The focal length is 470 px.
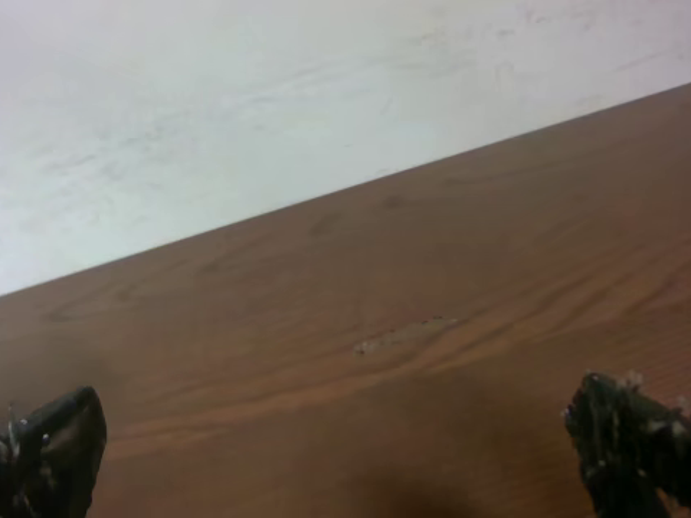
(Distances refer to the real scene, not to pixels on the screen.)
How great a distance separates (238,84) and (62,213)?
27.8 cm

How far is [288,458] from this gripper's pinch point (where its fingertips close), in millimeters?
217

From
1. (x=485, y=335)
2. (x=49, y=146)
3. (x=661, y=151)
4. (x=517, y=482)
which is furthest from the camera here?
(x=49, y=146)

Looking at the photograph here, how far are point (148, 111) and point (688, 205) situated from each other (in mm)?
542

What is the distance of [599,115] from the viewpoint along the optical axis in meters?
0.595

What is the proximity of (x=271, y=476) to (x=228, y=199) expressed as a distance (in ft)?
1.269

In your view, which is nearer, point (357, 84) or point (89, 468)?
point (89, 468)

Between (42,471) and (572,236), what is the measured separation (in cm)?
41.2

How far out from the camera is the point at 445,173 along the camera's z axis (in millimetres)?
573

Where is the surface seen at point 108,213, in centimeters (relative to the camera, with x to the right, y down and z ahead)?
(-30.1, -5.8, 57.7)

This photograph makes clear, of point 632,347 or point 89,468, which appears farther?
point 632,347

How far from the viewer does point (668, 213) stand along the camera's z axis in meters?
0.395

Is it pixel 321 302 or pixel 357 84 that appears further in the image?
pixel 357 84

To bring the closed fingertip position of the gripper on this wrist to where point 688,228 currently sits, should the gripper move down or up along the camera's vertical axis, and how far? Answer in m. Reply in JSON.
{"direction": "up", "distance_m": 0.059}

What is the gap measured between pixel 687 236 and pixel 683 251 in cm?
2.1

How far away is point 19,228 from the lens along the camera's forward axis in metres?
0.573

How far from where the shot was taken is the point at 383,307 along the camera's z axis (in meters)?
0.390

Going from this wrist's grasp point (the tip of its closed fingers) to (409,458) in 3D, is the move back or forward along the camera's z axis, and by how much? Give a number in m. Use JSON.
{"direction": "forward", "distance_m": 0.175}

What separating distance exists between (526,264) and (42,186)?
21.69 inches

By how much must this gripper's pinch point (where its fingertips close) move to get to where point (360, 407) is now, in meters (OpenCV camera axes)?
(0.014, 0.064, 0.213)

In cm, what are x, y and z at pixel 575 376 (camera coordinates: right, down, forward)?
(13.9, 7.1, 28.7)

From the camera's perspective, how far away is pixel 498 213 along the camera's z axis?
465 millimetres

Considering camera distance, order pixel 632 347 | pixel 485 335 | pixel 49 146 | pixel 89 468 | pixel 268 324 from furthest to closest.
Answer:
1. pixel 49 146
2. pixel 268 324
3. pixel 485 335
4. pixel 632 347
5. pixel 89 468

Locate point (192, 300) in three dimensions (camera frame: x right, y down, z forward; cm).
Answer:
(-15.9, 4.3, 47.8)

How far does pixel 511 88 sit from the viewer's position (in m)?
0.571

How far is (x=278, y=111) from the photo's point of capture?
545 mm

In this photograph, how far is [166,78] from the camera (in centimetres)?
51.1
